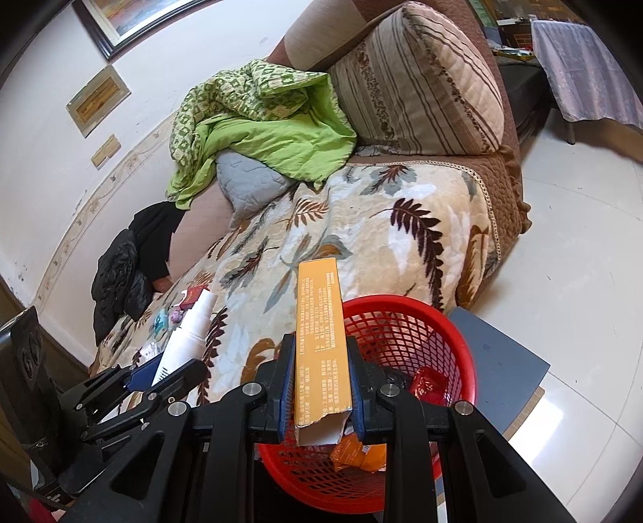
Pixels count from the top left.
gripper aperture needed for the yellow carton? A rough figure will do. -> 21 mm
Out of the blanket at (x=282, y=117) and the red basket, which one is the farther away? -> the blanket
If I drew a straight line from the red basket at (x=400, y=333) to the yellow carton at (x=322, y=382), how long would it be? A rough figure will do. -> 193 mm
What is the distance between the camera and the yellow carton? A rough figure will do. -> 90 mm
